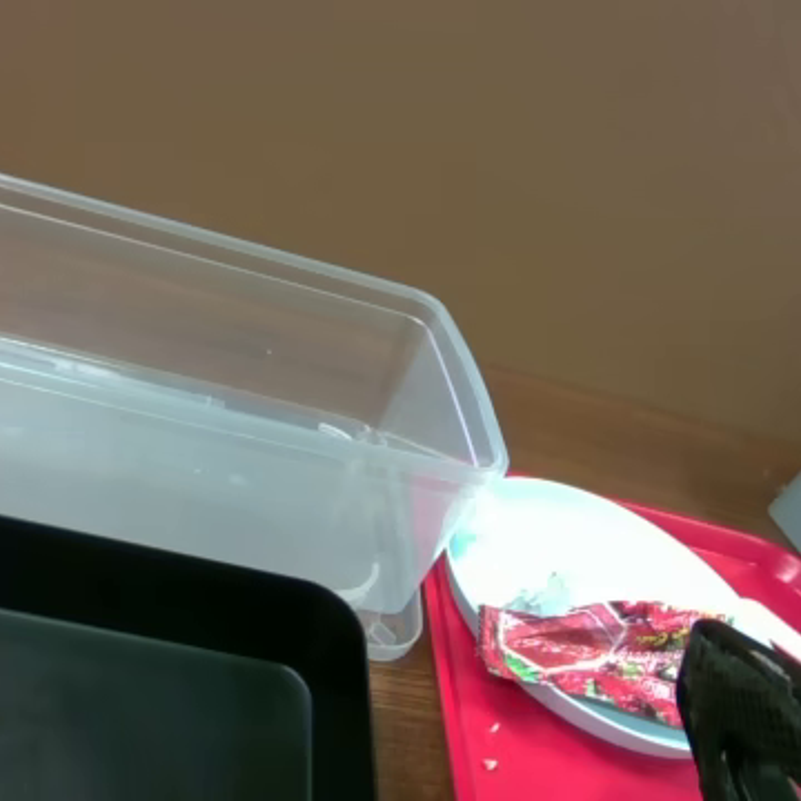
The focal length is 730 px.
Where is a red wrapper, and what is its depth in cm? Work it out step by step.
Pixel: (604, 653)
Edges: (578, 696), (605, 604)
Size in pixels = √((605 - 578)² + (696 - 604)²) = 96 px
Real size ≈ 4.2 cm
Distance from the camera = focal length · real size / size in pixels = 730 · 4.2 / 96 = 31.9 cm
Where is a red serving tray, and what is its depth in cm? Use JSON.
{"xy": [523, 757], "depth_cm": 29.9}
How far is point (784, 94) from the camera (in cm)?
54.9
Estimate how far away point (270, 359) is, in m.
0.45
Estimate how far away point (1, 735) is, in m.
0.24
